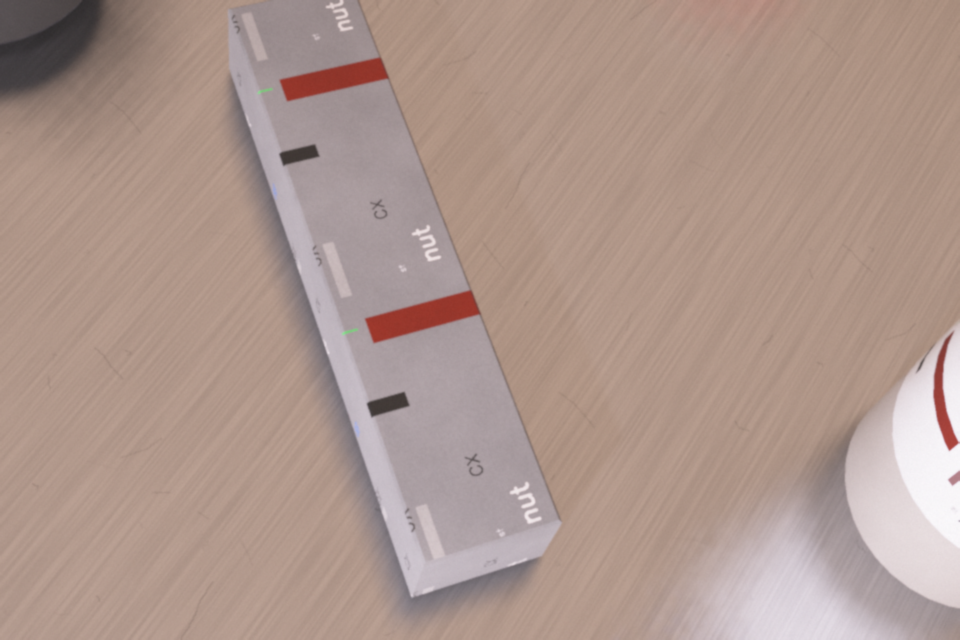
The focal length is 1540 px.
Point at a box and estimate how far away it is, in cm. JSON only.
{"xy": [389, 295], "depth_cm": 45.1}
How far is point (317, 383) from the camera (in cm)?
47.4
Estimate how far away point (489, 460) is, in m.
0.433
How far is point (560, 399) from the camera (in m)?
0.482
